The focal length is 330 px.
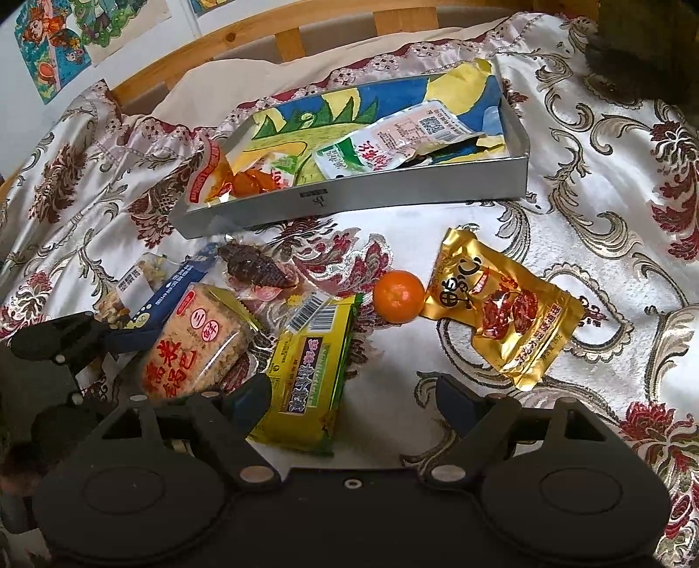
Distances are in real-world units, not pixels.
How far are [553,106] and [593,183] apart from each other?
0.12 meters

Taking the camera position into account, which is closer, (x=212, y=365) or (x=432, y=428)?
(x=432, y=428)

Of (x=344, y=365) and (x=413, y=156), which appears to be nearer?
(x=344, y=365)

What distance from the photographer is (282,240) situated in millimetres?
248

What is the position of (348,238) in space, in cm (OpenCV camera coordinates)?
(-0.4, -4.4, 22.3)

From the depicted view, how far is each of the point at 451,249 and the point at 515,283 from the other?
4.7 centimetres

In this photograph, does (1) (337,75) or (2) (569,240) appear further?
(1) (337,75)

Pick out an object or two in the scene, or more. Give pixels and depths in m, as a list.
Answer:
- yellow bar (310, 375): 0.181 m
- tray (349, 192): 0.233 m
- bedspread (589, 174): 0.219 m

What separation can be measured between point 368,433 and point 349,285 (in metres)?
0.10

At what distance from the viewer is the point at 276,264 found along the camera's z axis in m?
0.23

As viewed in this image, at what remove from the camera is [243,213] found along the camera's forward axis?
269mm

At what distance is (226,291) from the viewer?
0.759ft

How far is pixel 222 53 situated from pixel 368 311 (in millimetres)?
590

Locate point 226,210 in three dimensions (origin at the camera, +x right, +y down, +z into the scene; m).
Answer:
(-0.113, -0.082, 0.270)

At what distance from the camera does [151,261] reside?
0.26 meters

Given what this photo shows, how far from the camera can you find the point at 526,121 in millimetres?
266

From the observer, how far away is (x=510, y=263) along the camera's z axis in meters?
0.17

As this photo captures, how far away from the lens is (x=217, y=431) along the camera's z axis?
2.77 inches
